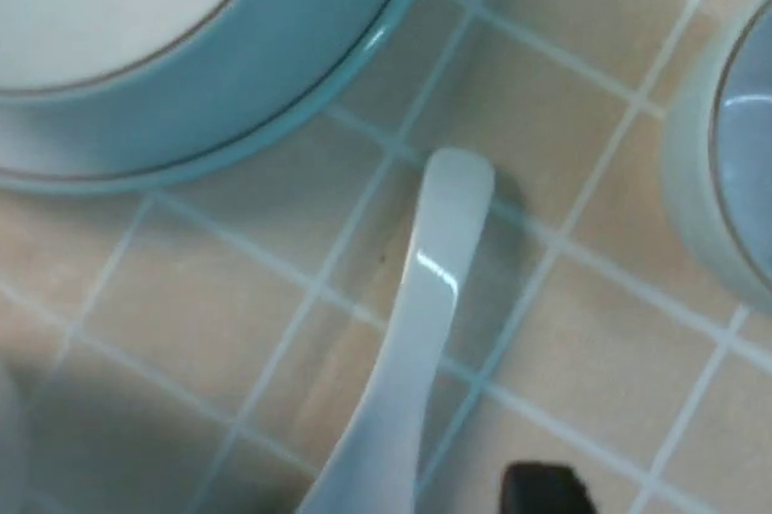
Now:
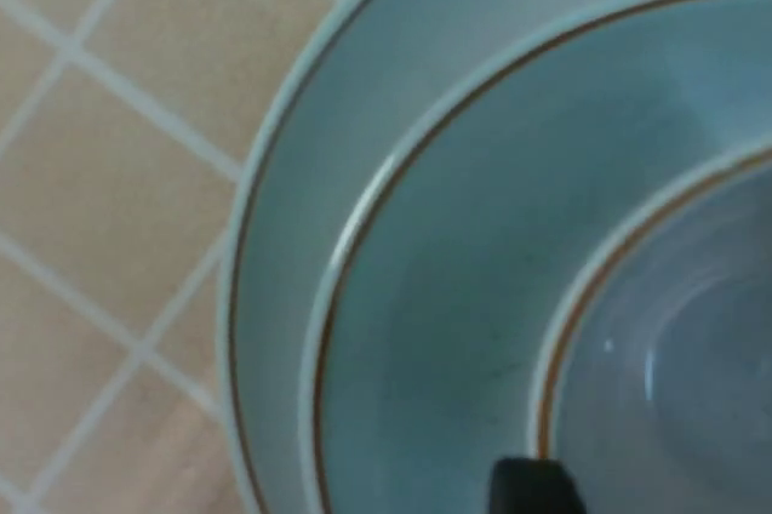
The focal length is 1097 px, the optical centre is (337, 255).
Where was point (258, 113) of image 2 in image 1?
out of view
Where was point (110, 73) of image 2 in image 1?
out of view
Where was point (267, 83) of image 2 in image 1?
out of view
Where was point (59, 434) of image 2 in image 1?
out of view
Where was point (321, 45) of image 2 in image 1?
out of view
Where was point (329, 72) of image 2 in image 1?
out of view
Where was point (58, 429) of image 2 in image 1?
out of view
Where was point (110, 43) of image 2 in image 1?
out of view
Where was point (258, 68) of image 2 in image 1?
out of view
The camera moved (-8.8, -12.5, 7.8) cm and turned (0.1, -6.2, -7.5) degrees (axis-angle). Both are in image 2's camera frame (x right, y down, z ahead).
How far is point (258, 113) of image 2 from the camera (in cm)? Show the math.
In image 1: out of view, so can't triangulate
Depth by eye: about 21.5 cm
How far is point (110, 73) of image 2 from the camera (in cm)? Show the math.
In image 1: out of view, so can't triangulate
Depth by eye: about 21.8 cm
